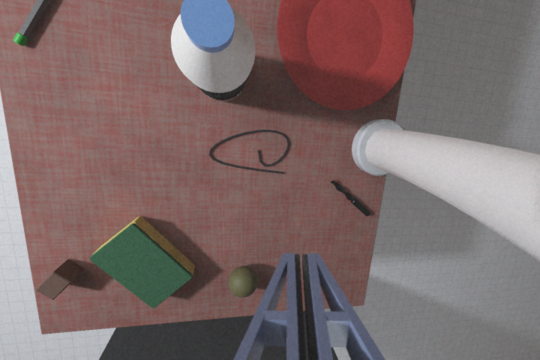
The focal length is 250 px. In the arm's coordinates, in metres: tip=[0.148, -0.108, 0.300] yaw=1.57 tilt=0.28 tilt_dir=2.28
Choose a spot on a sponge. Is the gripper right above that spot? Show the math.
Sponge: pixel (144, 262)
Going straight down, the gripper lands at: (247, 150)
Error right in the image ≈ -0.147 m
Error up in the image ≈ -0.149 m
Image right, in the arm's axes = (cos(yaw), sin(yaw)) = (cos(1.57), sin(1.57)) = (0.001, 1.000)
Image up, in the arm's axes = (-sin(yaw), cos(yaw)) = (-1.000, 0.001)
Move = error right · image right + error up · image up = -0.147 · (0.001, 1.000) + (-0.149) · (-1.000, 0.001) = (0.149, -0.147) m
New position = tip + move = (0.148, -0.108) + (0.149, -0.147) = (0.297, -0.255) m
Length of the move = √(0.149² + (-0.147)²) = 0.209 m
Lined up (within 0.02 m)? 0.209 ≥ 0.02, so no
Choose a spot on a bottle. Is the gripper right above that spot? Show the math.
Bottle: pixel (213, 37)
Going straight down, the gripper lands at: (247, 150)
Error right in the image ≈ -0.030 m
Error up in the image ≈ 0.094 m
Image right, in the arm's axes = (cos(yaw), sin(yaw)) = (cos(1.57), sin(1.57)) = (0.001, 1.000)
Image up, in the arm's axes = (-sin(yaw), cos(yaw)) = (-1.000, 0.001)
Move = error right · image right + error up · image up = -0.030 · (0.001, 1.000) + 0.094 · (-1.000, 0.001) = (-0.094, -0.030) m
New position = tip + move = (0.148, -0.108) + (-0.094, -0.030) = (0.054, -0.138) m
Length of the move = √((-0.094)² + (-0.030)²) = 0.099 m
Lined up (within 0.02 m)? 0.099 ≥ 0.02, so no
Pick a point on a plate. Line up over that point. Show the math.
Plate: pixel (345, 48)
Going straight down, the gripper lands at: (247, 150)
Error right in the image ≈ 0.144 m
Error up in the image ≈ 0.147 m
Image right, in the arm's axes = (cos(yaw), sin(yaw)) = (cos(1.57), sin(1.57)) = (0.001, 1.000)
Image up, in the arm's axes = (-sin(yaw), cos(yaw)) = (-1.000, 0.001)
Move = error right · image right + error up · image up = 0.144 · (0.001, 1.000) + 0.147 · (-1.000, 0.001) = (-0.147, 0.144) m
New position = tip + move = (0.148, -0.108) + (-0.147, 0.144) = (0.001, 0.036) m
Length of the move = √((-0.147)² + 0.144²) = 0.206 m
Lined up before moving (within 0.02 m)? 0.206 ≥ 0.02, so no
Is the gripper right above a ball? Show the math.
Ball: pixel (243, 281)
Going straight down, the gripper lands at: (247, 150)
Error right in the image ≈ -0.013 m
Error up in the image ≈ -0.190 m
Image right, in the arm's axes = (cos(yaw), sin(yaw)) = (cos(1.57), sin(1.57)) = (0.001, 1.000)
Image up, in the arm's axes = (-sin(yaw), cos(yaw)) = (-1.000, 0.001)
Move = error right · image right + error up · image up = -0.013 · (0.001, 1.000) + (-0.190) · (-1.000, 0.001) = (0.190, -0.013) m
New position = tip + move = (0.148, -0.108) + (0.190, -0.013) = (0.338, -0.121) m
Length of the move = √(0.190² + (-0.013)²) = 0.190 m
Lined up (within 0.02 m)? 0.190 ≥ 0.02, so no
